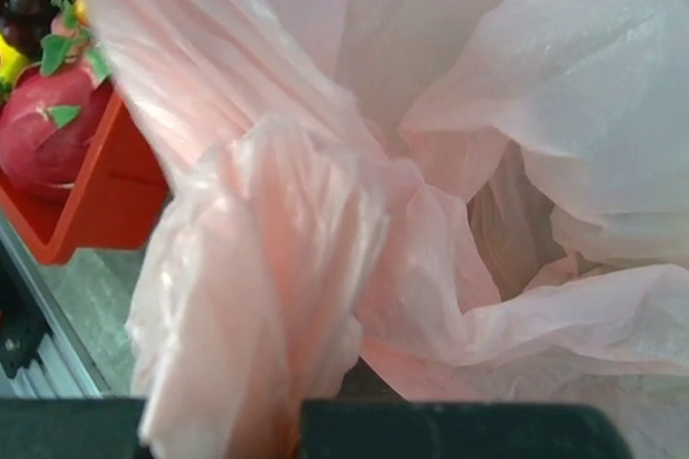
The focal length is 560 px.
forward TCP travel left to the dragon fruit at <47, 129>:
21.0 cm
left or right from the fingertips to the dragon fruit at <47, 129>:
Left
